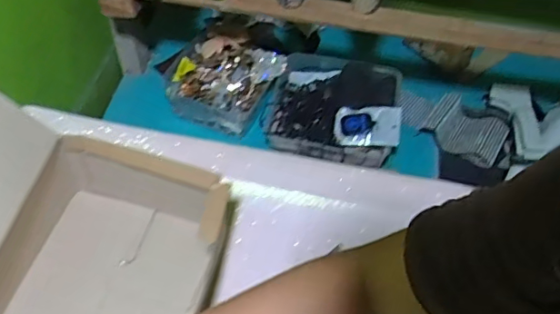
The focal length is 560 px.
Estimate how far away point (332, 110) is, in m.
0.871
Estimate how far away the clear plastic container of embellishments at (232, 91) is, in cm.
93.4
